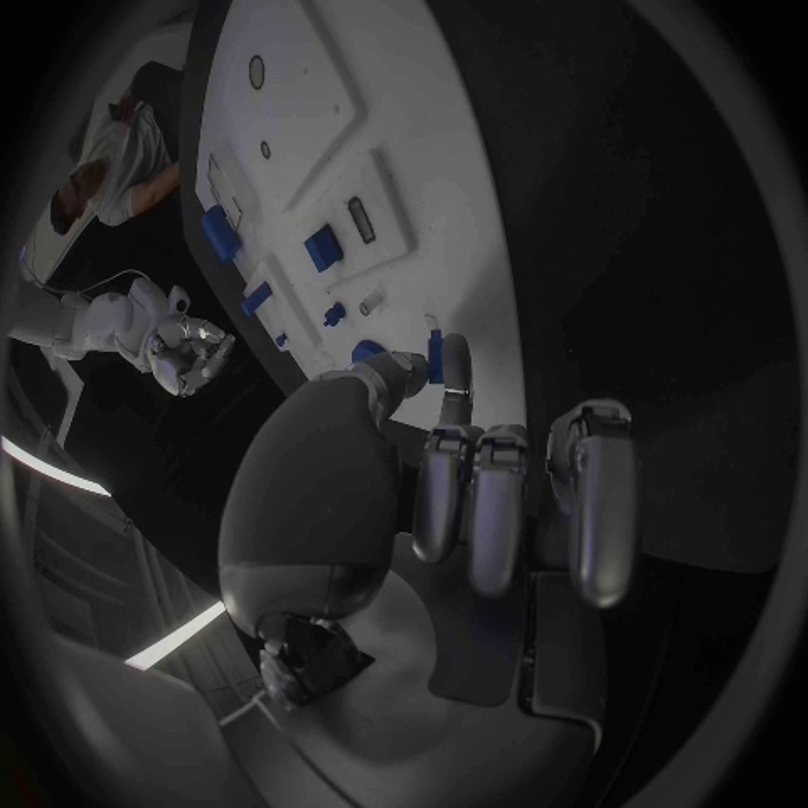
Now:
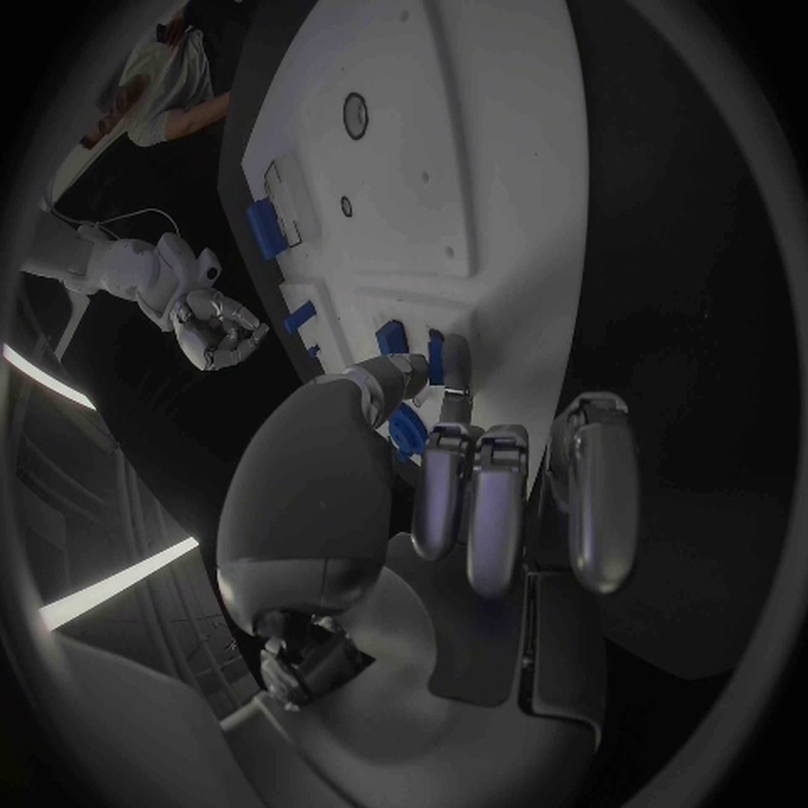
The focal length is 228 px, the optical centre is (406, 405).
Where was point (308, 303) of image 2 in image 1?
[264, 284]
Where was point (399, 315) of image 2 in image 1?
[324, 218]
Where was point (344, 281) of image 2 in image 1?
[285, 237]
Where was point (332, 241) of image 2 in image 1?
[268, 202]
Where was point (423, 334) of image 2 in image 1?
[346, 218]
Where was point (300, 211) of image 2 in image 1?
[238, 188]
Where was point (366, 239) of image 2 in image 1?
[284, 167]
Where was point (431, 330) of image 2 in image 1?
[350, 205]
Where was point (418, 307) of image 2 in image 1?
[333, 191]
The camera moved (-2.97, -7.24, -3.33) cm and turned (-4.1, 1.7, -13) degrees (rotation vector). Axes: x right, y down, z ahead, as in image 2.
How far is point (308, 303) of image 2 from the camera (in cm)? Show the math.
Same point in image 1: (264, 284)
Lens distortion: too large to triangulate
Depth ≈ 24.4 cm
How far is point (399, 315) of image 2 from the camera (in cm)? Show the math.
Same point in image 1: (324, 218)
Lens distortion: too large to triangulate
Depth ≈ 15.6 cm
